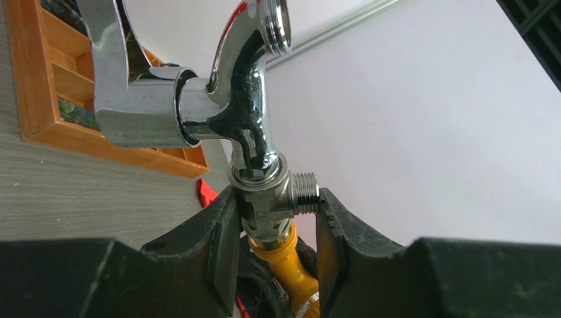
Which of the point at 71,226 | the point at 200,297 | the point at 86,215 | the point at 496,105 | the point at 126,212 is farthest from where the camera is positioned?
the point at 496,105

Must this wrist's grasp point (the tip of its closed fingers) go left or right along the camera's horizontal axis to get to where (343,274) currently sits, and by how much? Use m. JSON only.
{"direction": "right", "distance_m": 0.017}

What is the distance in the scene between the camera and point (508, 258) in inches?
1.30

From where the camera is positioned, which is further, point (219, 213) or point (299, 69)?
point (299, 69)

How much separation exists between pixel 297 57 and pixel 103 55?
2.884ft

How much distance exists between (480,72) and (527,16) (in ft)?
6.375

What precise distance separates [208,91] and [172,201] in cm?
47.4

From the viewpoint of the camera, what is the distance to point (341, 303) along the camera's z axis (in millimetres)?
71

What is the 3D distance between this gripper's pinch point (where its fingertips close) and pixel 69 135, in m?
0.313

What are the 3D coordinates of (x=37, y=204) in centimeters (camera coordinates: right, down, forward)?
(-25.8, 4.6, 30.0)

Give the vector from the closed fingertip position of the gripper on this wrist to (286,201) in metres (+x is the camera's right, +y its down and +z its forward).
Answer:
(0.005, 0.000, -0.023)

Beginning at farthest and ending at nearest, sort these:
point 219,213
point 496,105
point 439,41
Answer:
1. point 439,41
2. point 496,105
3. point 219,213

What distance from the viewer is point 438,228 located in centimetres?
75.9

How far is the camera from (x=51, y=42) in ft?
1.315

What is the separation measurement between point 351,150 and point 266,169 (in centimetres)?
75.5

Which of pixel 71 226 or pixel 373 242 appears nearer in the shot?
pixel 373 242

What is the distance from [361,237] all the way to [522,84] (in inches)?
37.49

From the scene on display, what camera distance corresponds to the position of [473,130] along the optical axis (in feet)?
2.536

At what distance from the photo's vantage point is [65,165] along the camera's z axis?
13.80 inches

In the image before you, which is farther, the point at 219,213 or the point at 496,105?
the point at 496,105

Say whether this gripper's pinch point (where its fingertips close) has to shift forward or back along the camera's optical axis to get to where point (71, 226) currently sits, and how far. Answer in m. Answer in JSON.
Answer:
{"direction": "forward", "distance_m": 0.175}

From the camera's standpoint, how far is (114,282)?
3.8 centimetres

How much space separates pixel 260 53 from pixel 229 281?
8.1 cm

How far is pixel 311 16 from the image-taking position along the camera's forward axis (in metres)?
0.836

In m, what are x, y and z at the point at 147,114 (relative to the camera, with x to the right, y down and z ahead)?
(-0.048, -0.017, 0.103)

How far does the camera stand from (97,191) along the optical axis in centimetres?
37.9

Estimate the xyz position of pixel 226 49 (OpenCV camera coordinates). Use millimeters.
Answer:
(-19, -38, 98)
